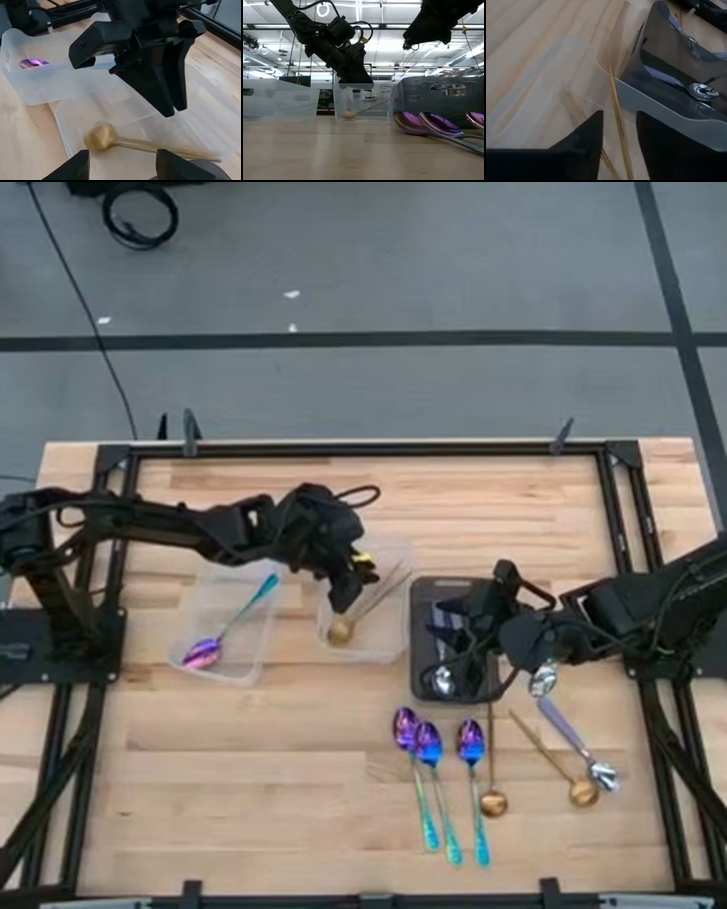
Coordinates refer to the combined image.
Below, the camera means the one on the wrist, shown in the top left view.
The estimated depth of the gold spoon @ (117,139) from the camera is 13 in.
